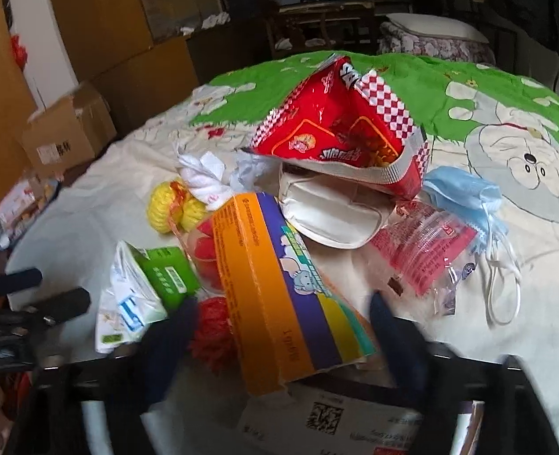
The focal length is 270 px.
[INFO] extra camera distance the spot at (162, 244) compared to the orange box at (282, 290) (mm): 104
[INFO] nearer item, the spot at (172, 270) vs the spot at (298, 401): spot at (298, 401)
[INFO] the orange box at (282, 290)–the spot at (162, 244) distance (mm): 146
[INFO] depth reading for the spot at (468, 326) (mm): 118
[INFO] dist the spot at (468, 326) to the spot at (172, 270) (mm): 178
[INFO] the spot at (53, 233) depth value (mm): 277
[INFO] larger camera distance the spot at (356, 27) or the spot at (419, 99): spot at (356, 27)
